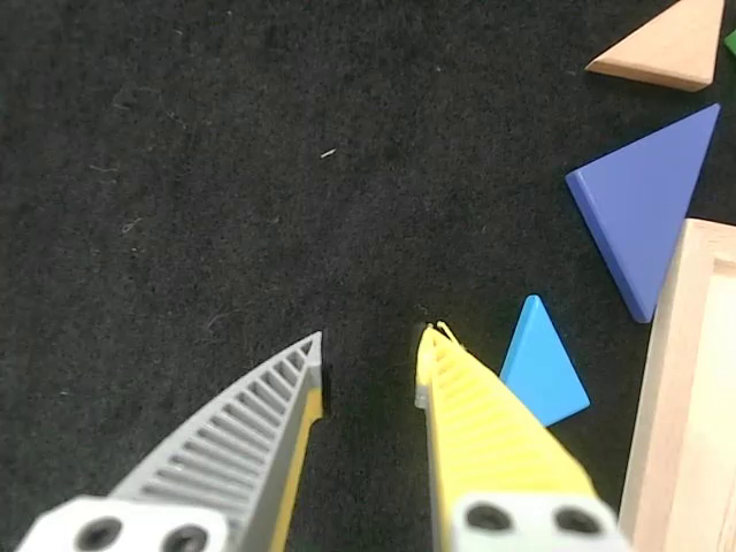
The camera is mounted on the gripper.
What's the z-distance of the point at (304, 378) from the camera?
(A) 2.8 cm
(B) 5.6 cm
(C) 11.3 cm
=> C
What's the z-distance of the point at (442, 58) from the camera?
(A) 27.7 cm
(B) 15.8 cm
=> B
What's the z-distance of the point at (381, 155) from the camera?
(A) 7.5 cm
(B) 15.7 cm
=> B
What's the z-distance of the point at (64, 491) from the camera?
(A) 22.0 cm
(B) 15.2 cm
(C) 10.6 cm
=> B
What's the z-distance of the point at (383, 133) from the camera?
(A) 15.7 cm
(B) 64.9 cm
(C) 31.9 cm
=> A
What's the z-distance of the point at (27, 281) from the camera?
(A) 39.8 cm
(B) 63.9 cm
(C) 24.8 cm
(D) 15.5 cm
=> D
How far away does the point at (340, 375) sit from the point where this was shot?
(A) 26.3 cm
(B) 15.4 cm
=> B
